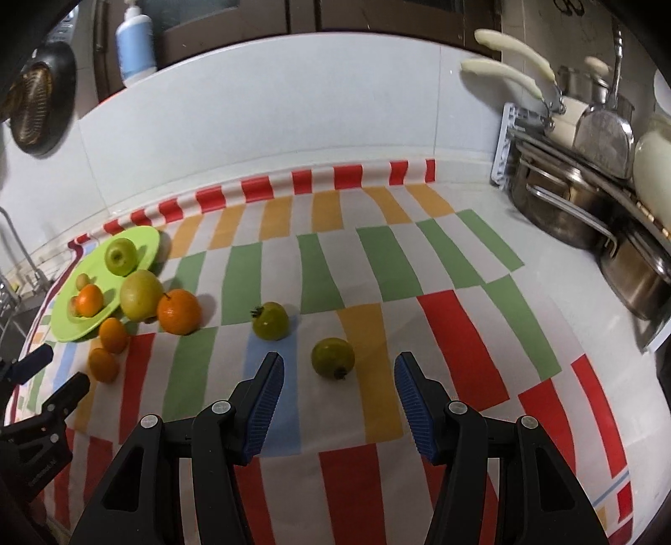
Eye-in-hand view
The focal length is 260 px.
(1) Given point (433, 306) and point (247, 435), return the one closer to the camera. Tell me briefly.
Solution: Point (247, 435) sits closer.
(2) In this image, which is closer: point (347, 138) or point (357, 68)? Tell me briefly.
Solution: It's point (357, 68).
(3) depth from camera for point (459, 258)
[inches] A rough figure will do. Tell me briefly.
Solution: 10 in.
